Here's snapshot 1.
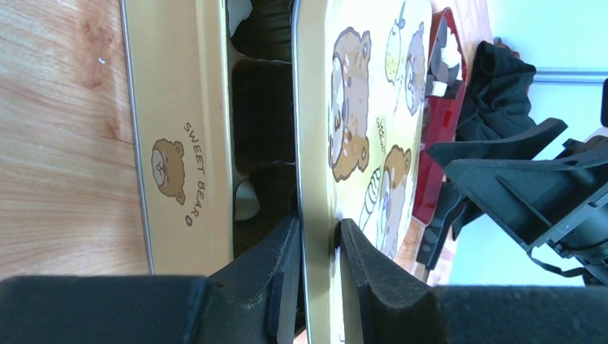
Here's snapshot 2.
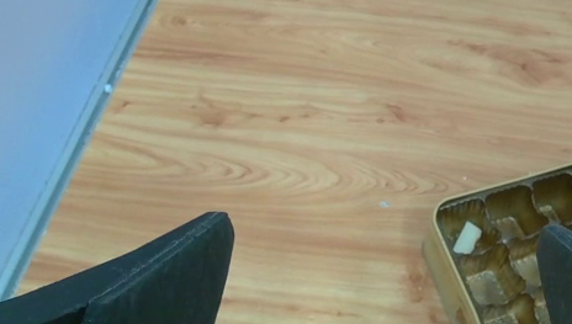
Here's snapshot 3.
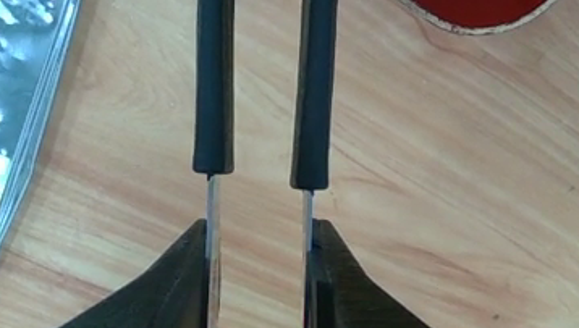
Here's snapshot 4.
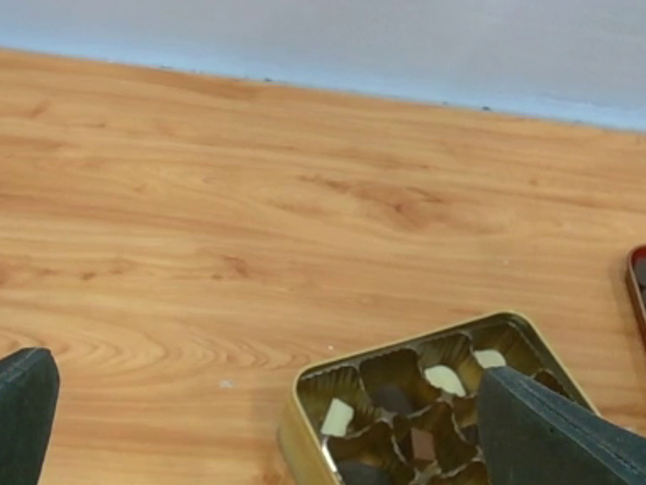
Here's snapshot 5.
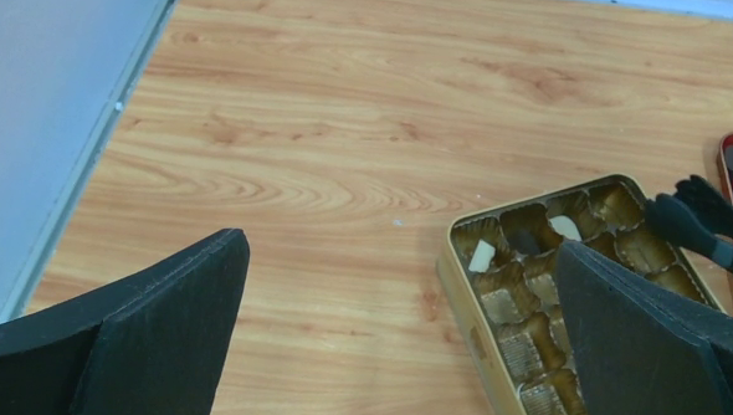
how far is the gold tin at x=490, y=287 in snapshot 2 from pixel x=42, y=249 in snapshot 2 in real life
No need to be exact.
0.38 m
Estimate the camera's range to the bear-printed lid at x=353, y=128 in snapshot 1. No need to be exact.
0.14 m
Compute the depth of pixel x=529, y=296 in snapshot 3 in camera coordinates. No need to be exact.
0.34 m
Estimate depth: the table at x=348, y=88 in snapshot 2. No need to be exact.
0.56 m
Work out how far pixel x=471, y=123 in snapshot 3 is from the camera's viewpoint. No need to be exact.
0.28 m
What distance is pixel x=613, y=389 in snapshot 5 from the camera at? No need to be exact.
0.11 m
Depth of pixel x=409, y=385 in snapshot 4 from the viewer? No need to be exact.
0.48 m
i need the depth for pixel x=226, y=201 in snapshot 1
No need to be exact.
0.13 m
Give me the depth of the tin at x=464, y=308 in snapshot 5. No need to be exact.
0.42 m
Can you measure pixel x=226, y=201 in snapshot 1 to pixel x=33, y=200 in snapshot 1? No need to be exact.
0.07 m
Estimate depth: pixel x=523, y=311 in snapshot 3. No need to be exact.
0.34 m
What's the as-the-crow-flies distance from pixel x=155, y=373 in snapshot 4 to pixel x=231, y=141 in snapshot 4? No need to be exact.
0.25 m
